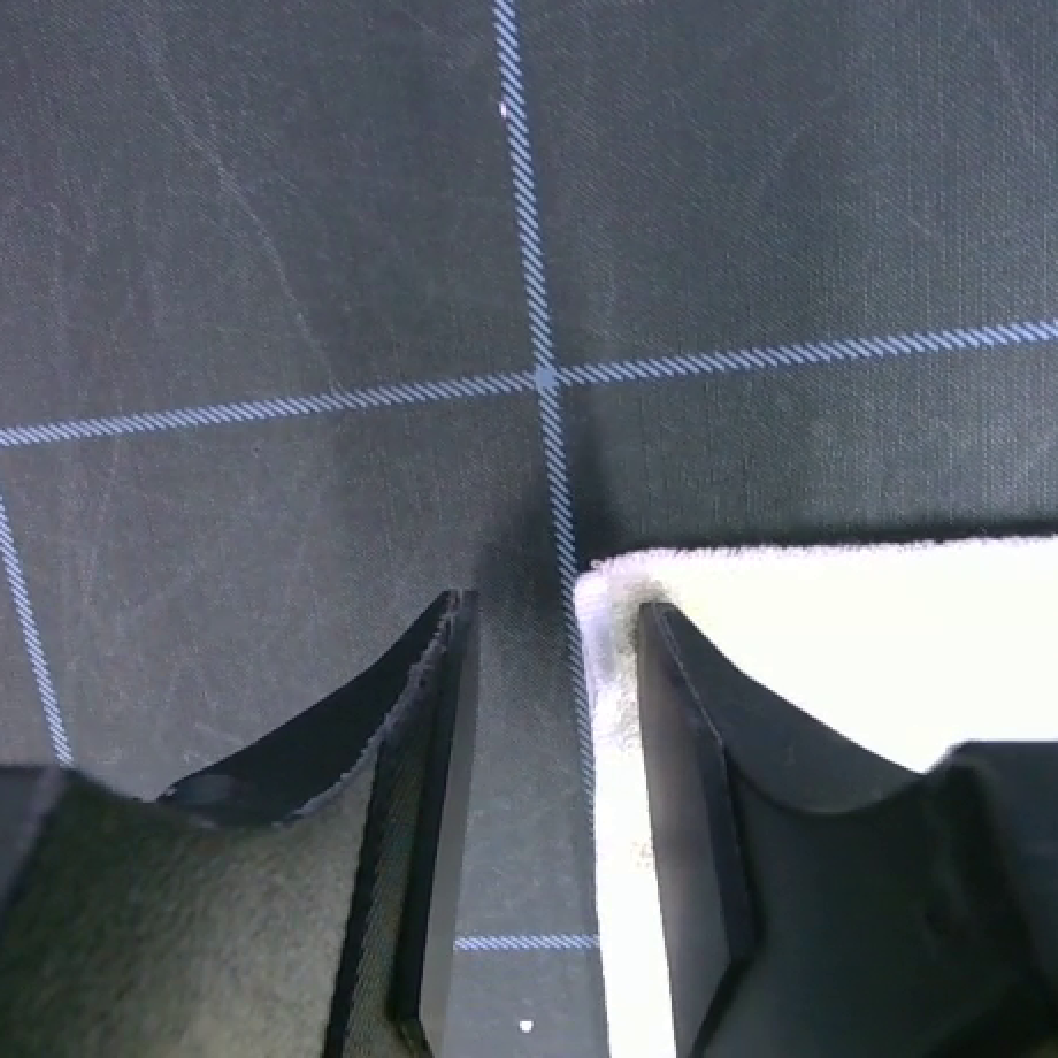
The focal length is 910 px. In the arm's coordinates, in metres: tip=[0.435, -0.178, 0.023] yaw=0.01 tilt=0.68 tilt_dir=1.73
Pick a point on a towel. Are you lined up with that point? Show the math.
Towel: pixel (925, 649)
Going straight down, the gripper lands at: (562, 608)
Error right in the image: about 0.062 m
Error up in the image: about -0.005 m
Image right, in the arm's axes = (cos(yaw), sin(yaw)) = (cos(0.01), sin(0.01)) = (1.000, 0.010)
Image up, in the arm's axes = (-sin(yaw), cos(yaw)) = (-0.010, 1.000)
Move = error right * image right + error up * image up = 0.062 * (1.000, 0.010) + (-0.005) * (-0.010, 1.000) = (0.062, -0.004) m
New position = tip + move = (0.435, -0.178) + (0.062, -0.004) = (0.497, -0.182) m
Distance to move = sqrt(0.062^2 + (-0.004)^2) = 0.062 m
Lined up (within 0.02 m)? 0.062 >= 0.02, so no
